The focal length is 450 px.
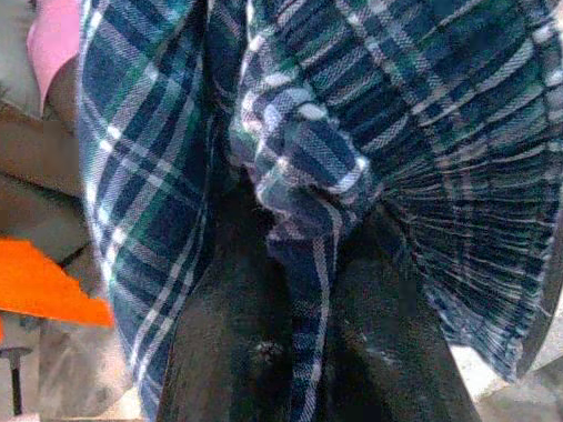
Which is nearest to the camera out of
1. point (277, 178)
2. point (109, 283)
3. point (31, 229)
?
point (277, 178)

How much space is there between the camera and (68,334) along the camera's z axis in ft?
3.40

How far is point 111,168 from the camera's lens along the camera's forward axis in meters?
0.08

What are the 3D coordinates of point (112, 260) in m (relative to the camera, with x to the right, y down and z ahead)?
(-0.031, 0.009, 0.081)

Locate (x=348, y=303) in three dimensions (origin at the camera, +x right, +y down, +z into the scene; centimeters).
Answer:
(0.9, 1.3, 6.3)

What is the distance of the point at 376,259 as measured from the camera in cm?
6.9

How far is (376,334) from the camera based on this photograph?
5.9 centimetres

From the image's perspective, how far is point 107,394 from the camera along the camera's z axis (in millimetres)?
943

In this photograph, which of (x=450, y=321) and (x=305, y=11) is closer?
(x=305, y=11)

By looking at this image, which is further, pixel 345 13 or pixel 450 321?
pixel 450 321

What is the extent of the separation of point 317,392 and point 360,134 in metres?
0.04

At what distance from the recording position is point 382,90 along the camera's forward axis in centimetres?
6.8

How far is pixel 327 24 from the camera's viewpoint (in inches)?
2.56

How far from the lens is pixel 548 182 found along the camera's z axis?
0.07 meters

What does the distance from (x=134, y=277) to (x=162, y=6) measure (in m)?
0.05

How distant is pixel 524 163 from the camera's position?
0.245 feet

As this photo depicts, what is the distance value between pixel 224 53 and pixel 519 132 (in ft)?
0.16

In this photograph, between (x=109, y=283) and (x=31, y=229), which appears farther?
(x=31, y=229)

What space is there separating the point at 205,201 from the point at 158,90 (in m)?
0.02

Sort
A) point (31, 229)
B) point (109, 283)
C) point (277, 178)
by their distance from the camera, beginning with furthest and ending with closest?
point (31, 229) → point (109, 283) → point (277, 178)

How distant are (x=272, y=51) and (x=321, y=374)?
0.05 metres

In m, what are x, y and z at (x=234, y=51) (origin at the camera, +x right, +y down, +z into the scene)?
(-0.008, -0.027, 0.075)

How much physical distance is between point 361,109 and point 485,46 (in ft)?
0.06
